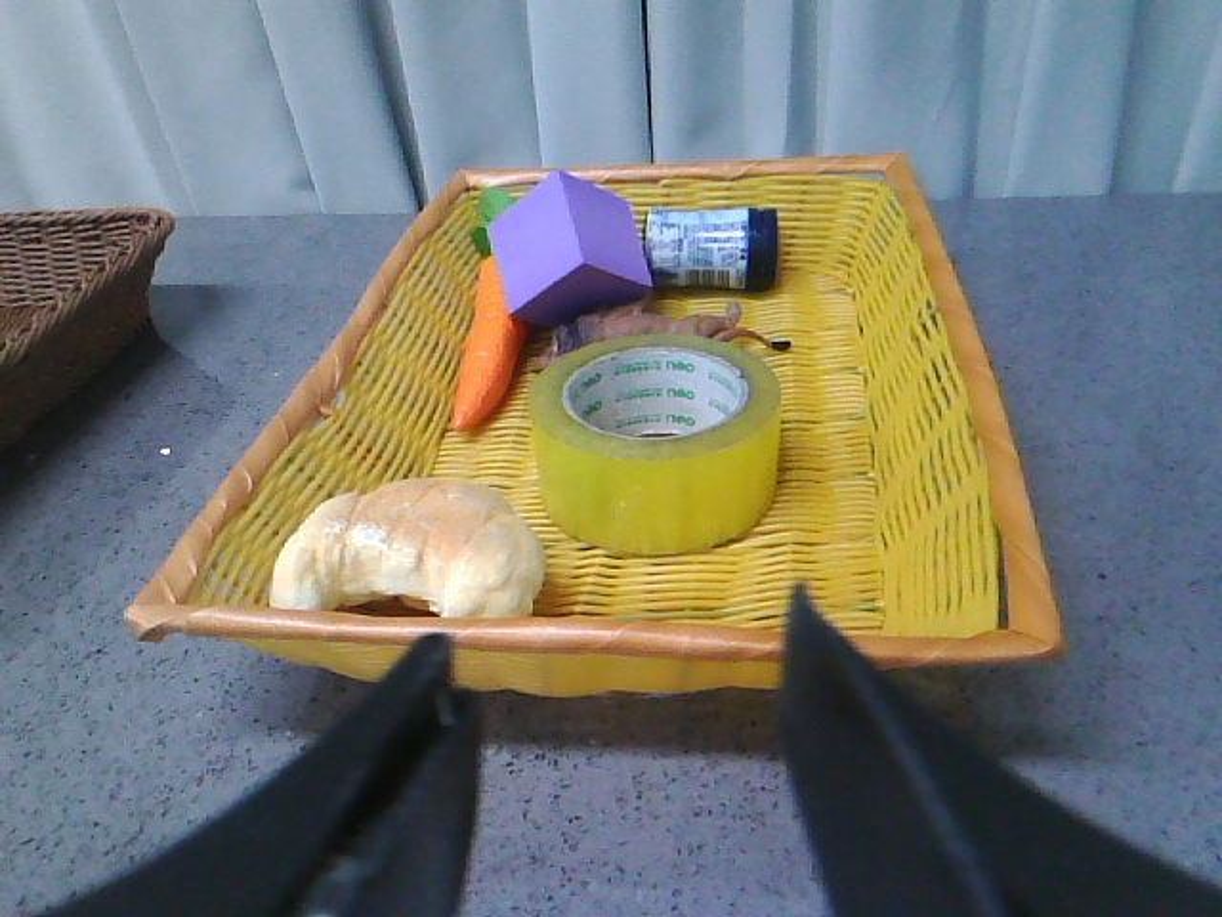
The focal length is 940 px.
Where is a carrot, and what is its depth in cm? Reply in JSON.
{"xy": [499, 335], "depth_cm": 50.7}
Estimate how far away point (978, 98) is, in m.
0.67
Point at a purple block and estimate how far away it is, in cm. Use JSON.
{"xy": [566, 243], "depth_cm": 49.0}
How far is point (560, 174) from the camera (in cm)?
50.1
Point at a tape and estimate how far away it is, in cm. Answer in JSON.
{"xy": [690, 449], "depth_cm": 37.2}
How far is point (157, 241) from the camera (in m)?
0.59
